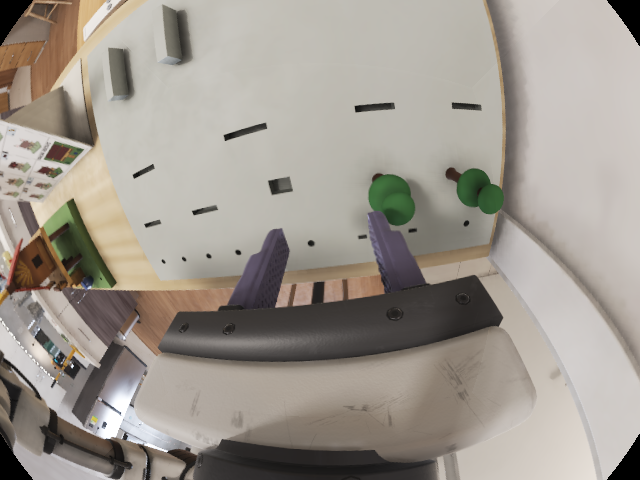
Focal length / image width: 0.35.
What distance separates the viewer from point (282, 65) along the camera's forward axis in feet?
0.583

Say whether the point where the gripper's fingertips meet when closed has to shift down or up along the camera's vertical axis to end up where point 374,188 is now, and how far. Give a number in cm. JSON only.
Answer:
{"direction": "up", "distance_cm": 3.9}

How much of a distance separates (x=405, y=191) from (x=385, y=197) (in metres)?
0.028

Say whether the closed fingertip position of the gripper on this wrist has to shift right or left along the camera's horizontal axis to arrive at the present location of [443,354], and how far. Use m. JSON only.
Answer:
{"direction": "right", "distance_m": 0.024}

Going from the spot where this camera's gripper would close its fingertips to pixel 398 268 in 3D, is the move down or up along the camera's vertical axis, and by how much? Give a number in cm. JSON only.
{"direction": "down", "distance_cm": 1.7}

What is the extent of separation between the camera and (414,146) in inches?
8.44

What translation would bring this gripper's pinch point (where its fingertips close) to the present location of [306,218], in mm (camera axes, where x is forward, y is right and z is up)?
(114, -21, 21)

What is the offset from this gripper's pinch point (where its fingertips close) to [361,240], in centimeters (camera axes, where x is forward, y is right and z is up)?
(12.6, 4.7, -0.6)

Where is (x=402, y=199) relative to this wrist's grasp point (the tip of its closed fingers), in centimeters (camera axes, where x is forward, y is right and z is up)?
(0.4, 5.6, 2.5)

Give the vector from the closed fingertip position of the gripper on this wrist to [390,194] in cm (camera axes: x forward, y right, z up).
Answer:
(1.0, 4.9, 2.9)

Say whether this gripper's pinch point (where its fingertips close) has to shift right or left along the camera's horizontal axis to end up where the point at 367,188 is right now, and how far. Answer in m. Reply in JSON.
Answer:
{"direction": "right", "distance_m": 0.048}

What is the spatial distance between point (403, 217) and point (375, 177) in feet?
0.286

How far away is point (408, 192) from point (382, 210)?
0.038 m

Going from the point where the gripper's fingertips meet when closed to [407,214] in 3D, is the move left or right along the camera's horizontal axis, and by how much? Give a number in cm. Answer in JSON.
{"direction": "right", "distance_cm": 6.1}

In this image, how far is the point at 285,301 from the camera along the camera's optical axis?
1551 mm

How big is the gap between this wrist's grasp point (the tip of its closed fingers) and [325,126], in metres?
0.126

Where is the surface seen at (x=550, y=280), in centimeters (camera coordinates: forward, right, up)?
(17.0, 28.4, -5.0)

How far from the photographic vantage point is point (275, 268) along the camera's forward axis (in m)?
0.126

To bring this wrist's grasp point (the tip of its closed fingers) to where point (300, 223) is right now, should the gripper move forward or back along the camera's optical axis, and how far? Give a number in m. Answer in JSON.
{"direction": "forward", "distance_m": 0.118}

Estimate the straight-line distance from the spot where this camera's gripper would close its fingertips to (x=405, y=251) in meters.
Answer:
0.065
